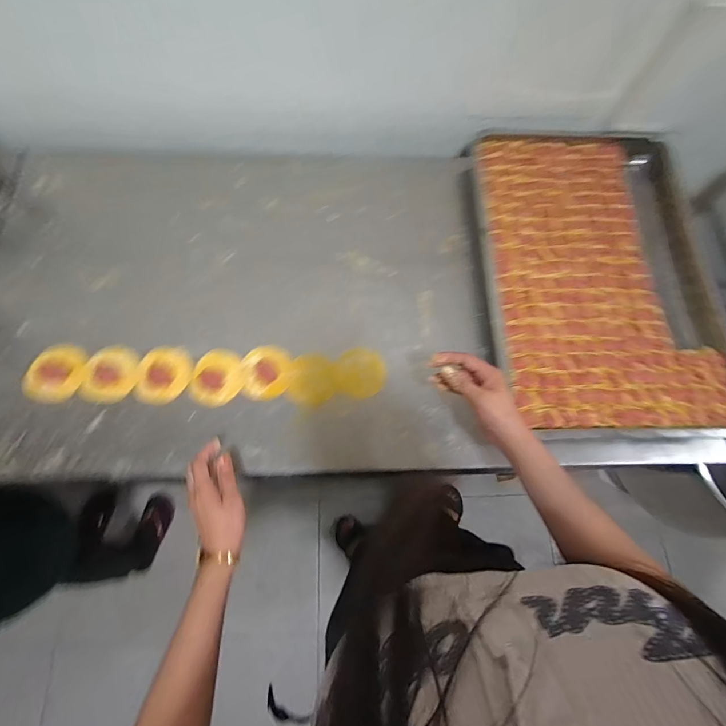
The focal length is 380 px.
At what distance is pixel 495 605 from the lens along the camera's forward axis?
22.5cm

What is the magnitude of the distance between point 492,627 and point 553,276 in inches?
22.54

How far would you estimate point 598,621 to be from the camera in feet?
0.68

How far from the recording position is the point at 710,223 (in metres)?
0.79

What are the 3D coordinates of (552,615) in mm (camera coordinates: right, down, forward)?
(110, 147, 216)

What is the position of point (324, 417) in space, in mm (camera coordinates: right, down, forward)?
(-60, 88, 597)

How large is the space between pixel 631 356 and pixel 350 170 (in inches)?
23.86

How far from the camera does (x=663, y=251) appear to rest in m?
0.70

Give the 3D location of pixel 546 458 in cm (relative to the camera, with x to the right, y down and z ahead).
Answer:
(20.4, 10.7, 41.6)

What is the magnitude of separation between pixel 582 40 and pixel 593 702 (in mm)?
877

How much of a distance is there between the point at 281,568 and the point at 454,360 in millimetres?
1048

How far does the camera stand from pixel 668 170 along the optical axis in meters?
0.71

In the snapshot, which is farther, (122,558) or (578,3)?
(122,558)

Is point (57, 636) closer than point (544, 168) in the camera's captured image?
No

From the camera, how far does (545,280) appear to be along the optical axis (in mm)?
645

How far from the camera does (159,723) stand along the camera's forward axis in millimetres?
309

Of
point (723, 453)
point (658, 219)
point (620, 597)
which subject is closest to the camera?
point (620, 597)

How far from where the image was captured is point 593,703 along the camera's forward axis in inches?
6.73

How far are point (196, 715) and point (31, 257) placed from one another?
0.72 metres

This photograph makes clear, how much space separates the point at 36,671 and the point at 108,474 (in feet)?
2.99

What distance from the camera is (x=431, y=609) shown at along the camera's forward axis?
0.24m

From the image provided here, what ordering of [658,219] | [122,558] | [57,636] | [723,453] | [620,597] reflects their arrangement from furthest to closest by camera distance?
[122,558]
[57,636]
[658,219]
[723,453]
[620,597]
